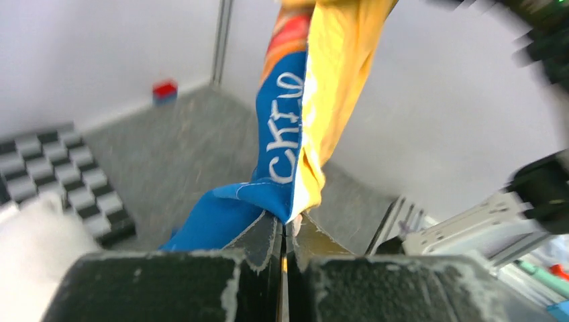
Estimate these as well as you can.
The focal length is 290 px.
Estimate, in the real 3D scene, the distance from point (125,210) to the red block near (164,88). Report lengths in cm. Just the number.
43.6
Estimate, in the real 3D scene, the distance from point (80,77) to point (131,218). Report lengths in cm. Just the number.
35.2
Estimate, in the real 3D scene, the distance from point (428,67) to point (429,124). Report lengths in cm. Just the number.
13.8
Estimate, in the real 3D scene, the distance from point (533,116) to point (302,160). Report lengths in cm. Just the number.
68.0
